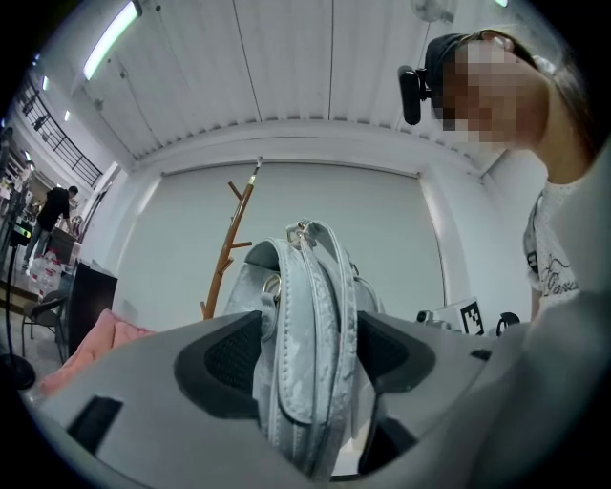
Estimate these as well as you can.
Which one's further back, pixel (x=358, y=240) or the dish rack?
I can't tell, because I don't see any dish rack.
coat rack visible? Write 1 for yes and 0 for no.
1
